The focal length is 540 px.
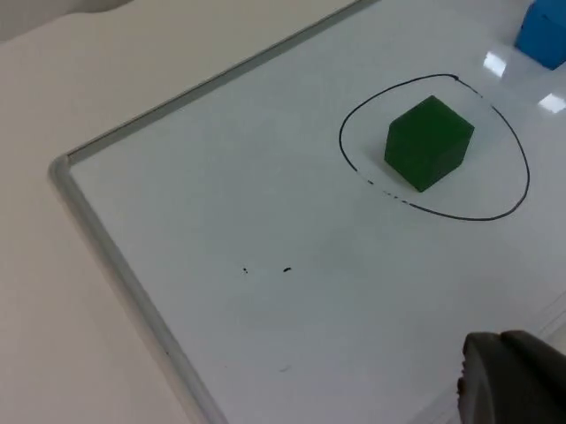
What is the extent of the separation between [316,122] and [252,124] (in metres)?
0.063

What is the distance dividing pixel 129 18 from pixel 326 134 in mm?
293

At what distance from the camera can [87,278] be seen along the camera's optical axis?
0.454 metres

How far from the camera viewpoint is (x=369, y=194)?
1.577 ft

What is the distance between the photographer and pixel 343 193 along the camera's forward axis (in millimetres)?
483

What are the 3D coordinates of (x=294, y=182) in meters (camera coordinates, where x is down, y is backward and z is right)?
(-0.036, -0.493, 0.008)

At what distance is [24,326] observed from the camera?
435 mm

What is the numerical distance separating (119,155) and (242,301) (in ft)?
0.654

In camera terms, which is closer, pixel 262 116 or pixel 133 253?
pixel 133 253

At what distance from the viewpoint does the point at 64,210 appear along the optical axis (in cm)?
49.3

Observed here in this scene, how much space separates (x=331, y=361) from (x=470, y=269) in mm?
135

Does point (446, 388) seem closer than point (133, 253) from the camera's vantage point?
Yes

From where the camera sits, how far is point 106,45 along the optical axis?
0.613 metres

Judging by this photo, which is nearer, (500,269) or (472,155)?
(500,269)

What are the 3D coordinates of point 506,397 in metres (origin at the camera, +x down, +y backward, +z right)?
(0.029, -0.090, 0.036)

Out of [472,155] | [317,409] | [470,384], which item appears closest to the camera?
[470,384]

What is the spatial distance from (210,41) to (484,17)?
0.983ft

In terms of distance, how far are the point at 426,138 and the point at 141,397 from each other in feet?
0.978

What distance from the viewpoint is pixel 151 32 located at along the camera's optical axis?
0.620 m

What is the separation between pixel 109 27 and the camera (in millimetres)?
630

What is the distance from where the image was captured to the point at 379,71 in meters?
0.562

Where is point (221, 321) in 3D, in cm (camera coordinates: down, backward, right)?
(7.9, -42.6, -5.1)

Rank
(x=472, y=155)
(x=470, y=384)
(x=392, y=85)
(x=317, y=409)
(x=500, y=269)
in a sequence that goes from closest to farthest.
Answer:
(x=470, y=384), (x=317, y=409), (x=500, y=269), (x=472, y=155), (x=392, y=85)
